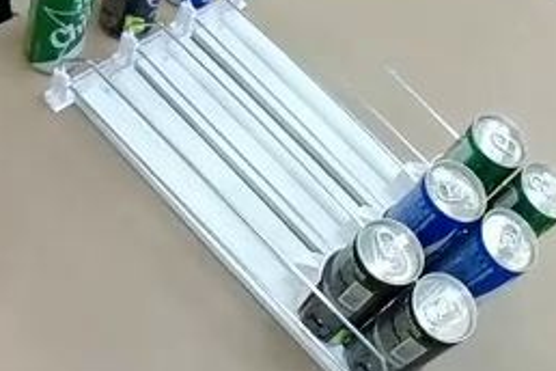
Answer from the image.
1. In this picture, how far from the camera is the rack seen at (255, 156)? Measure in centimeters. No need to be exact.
Roughly 69 cm from the viewpoint.
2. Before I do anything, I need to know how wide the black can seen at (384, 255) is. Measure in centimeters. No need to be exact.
That'd be about 5 cm.
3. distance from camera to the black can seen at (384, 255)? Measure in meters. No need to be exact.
0.53 m from the camera.
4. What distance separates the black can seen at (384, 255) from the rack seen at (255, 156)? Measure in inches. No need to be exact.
Straight line: 8 in.
